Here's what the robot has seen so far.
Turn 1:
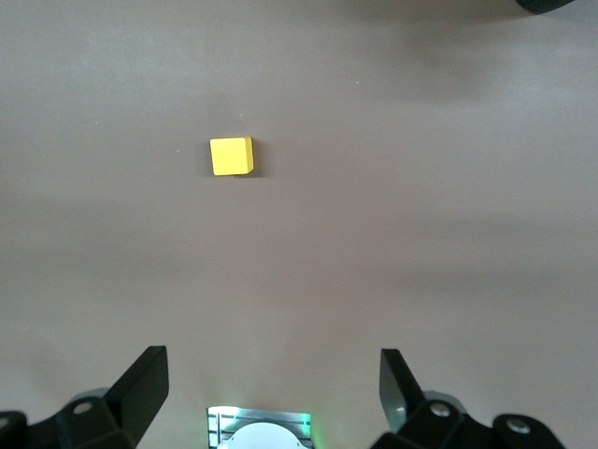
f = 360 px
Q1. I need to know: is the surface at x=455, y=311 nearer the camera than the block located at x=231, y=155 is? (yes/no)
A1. no

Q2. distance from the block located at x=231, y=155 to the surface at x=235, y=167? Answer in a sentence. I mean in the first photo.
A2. The 3D distance between the block located at x=231, y=155 and the surface at x=235, y=167 comes to 1.7 cm.

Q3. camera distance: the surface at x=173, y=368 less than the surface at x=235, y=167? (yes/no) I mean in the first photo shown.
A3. no

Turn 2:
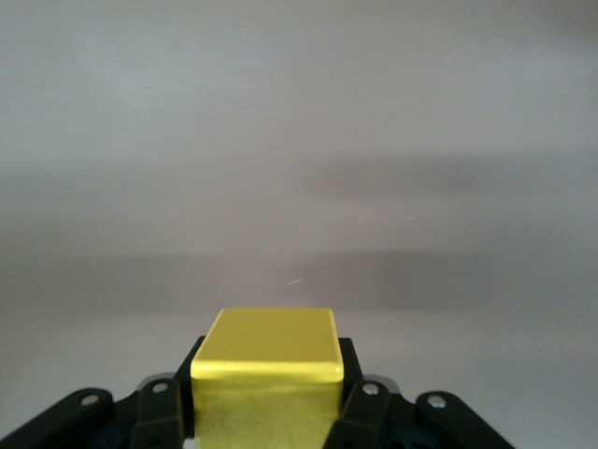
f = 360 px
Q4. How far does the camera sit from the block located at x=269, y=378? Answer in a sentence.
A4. The block located at x=269, y=378 is at a depth of 12.0 cm.

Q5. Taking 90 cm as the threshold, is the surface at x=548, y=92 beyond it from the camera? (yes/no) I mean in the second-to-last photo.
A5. no

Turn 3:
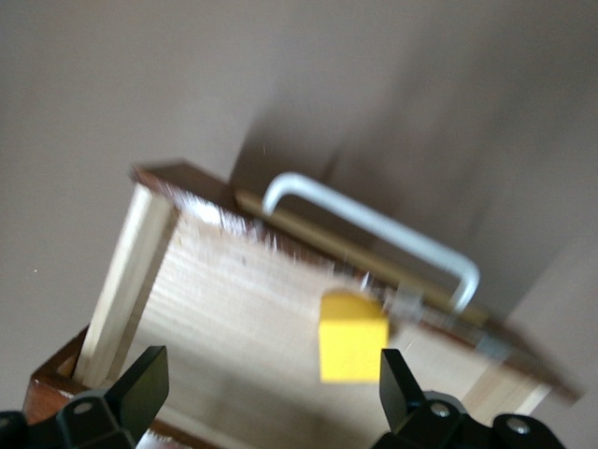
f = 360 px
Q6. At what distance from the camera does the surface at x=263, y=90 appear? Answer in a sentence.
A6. In camera coordinates, the surface at x=263, y=90 has a depth of 37.0 cm.

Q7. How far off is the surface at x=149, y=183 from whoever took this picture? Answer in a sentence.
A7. Looking through the camera, the surface at x=149, y=183 is about 22.4 cm away.

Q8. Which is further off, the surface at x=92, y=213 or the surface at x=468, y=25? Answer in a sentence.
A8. Between the surface at x=92, y=213 and the surface at x=468, y=25, the object deeper in the scene is the surface at x=92, y=213.

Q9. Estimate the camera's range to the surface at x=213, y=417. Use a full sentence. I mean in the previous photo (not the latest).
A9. The camera's distance to the surface at x=213, y=417 comes out to 12.1 cm.

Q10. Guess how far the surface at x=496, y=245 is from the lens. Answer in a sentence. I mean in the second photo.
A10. In camera coordinates, the surface at x=496, y=245 has a depth of 29.8 cm.

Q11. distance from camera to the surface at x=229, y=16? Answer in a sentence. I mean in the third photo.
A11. The z-distance from the camera to the surface at x=229, y=16 is 35.4 cm.

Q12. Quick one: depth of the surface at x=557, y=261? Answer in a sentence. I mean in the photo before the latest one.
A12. The range from the camera to the surface at x=557, y=261 is 30.1 cm.

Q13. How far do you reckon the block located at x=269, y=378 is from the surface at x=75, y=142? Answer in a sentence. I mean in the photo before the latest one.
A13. As the crow flies, the block located at x=269, y=378 to the surface at x=75, y=142 is 25.7 cm.

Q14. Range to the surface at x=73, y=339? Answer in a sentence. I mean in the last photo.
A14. The estimated depth of the surface at x=73, y=339 from the camera is 31.6 cm.

